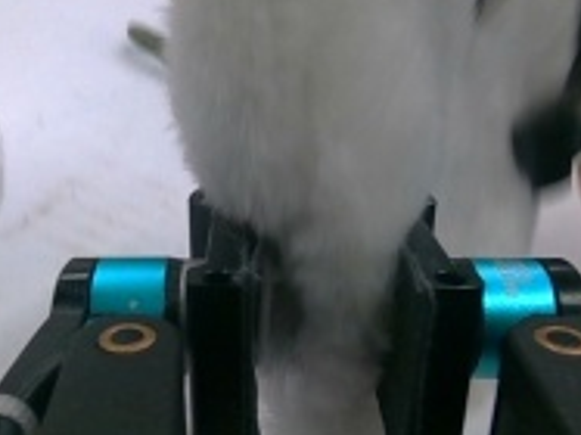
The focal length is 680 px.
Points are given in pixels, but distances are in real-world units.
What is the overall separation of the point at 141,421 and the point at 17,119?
0.860 feet

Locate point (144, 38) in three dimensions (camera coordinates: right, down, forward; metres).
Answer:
(-0.084, -0.102, 0.382)

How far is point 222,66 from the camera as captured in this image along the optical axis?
0.297ft

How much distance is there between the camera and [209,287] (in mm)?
79

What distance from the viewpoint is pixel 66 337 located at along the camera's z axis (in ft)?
0.261

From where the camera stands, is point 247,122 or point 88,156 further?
point 88,156

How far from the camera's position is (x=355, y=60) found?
8.9 centimetres

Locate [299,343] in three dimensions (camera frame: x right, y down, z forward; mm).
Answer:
(1, 19, 99)

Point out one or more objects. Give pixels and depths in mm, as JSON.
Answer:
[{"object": "fur", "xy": [349, 91], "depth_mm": 90}]

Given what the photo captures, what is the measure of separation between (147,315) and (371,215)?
33mm

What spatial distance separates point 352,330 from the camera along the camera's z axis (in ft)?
0.320

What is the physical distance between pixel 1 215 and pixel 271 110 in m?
0.176

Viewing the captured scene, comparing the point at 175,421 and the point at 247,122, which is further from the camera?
the point at 247,122

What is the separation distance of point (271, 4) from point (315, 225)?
3.0 centimetres

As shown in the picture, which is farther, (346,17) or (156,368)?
(346,17)

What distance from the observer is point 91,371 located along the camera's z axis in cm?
6.6

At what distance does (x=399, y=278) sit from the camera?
94 millimetres

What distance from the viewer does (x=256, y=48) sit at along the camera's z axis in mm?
88
